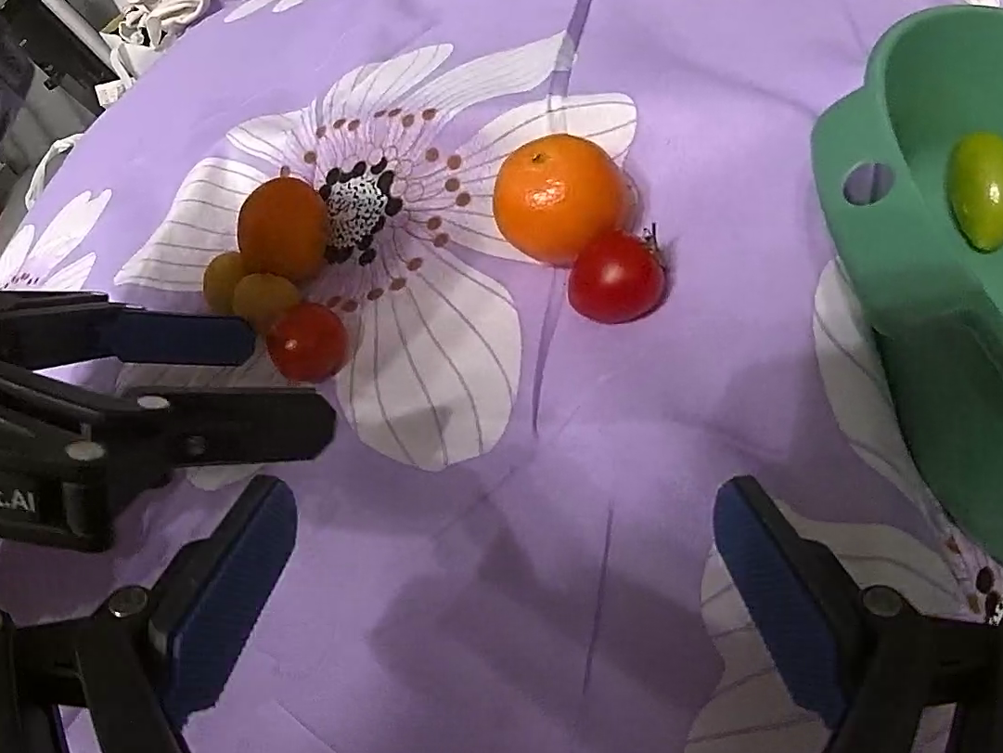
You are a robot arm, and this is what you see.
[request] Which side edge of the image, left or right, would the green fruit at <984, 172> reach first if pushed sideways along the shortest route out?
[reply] right
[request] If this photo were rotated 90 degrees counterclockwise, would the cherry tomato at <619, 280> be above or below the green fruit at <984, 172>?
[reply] below
